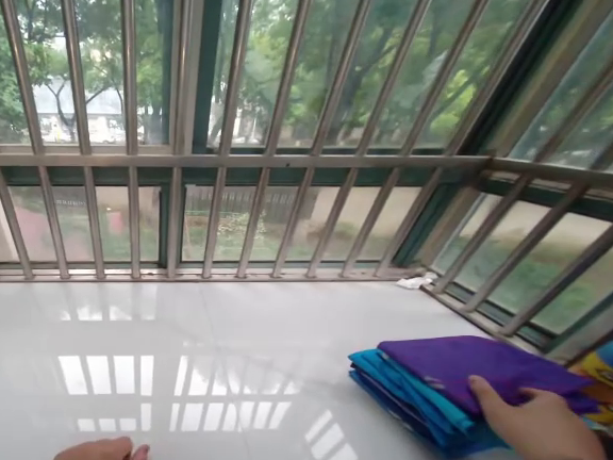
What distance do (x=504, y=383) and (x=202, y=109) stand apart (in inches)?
31.74

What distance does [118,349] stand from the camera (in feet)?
3.238

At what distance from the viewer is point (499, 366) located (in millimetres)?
667

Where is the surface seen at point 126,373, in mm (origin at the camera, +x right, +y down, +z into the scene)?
(-655, 743, 1078)

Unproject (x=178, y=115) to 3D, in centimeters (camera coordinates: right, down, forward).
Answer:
(-25.0, -30.9, 66.8)

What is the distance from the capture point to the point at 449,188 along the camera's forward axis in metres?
1.111

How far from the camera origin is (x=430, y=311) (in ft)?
3.645

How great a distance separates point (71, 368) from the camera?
3.076ft

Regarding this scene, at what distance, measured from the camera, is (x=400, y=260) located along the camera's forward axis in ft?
3.934

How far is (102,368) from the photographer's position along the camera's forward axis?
3.273 ft

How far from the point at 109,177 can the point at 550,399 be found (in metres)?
0.896

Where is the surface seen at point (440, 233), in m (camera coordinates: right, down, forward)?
(0.324, 0.025, 1.155)

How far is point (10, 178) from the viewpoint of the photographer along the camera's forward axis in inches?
23.99

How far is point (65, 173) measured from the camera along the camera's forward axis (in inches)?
27.47
